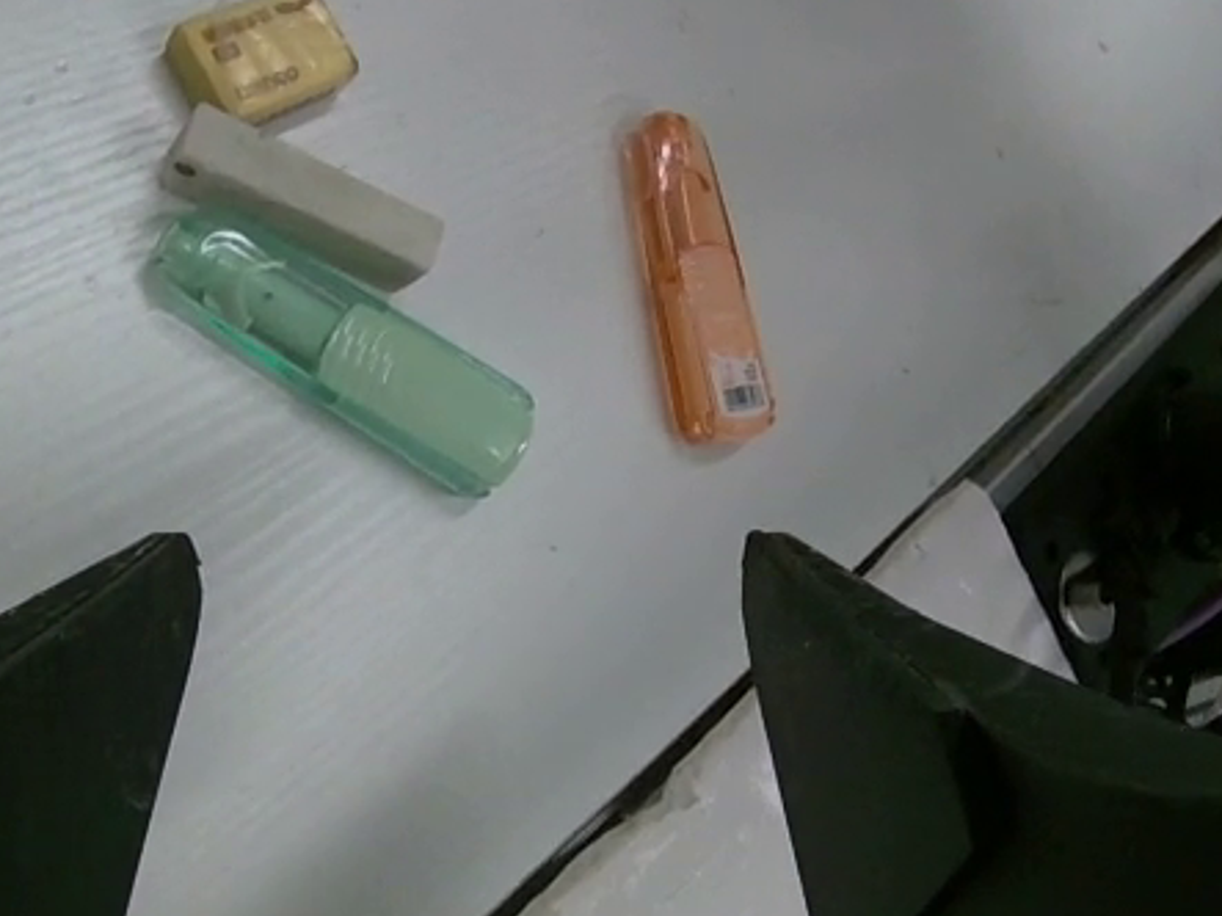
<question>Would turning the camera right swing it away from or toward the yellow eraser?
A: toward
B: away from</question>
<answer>B: away from</answer>
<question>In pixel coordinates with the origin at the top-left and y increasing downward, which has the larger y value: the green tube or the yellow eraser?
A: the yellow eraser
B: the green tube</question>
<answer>B: the green tube</answer>
